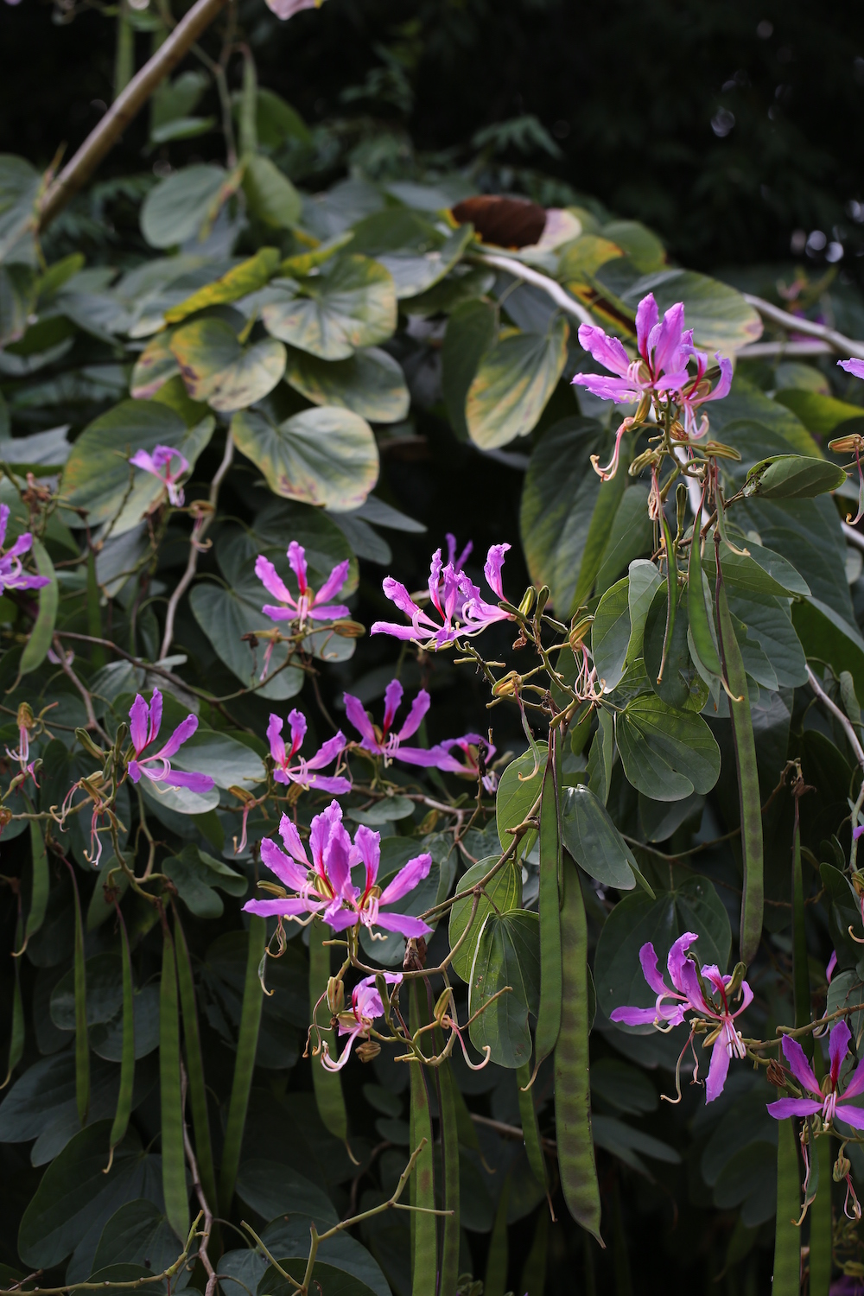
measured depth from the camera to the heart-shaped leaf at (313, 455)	1012 mm.
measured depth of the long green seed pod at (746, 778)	663 mm.
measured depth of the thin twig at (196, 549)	954 mm.
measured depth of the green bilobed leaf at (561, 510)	979 mm.
